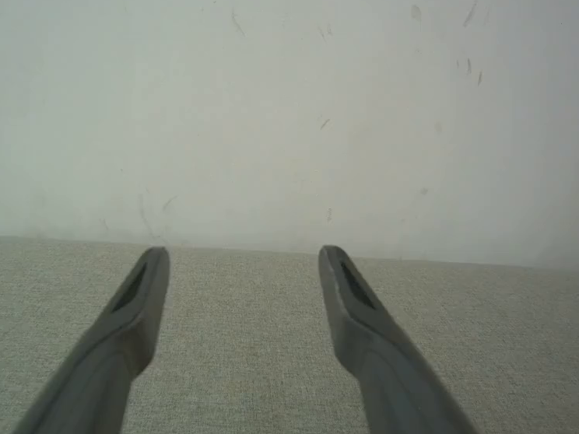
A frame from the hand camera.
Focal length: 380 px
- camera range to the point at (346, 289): 0.084 m
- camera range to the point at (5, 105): 0.434 m
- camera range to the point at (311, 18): 0.423 m
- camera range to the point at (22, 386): 0.217 m
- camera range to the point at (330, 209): 0.542 m
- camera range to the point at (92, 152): 0.474 m
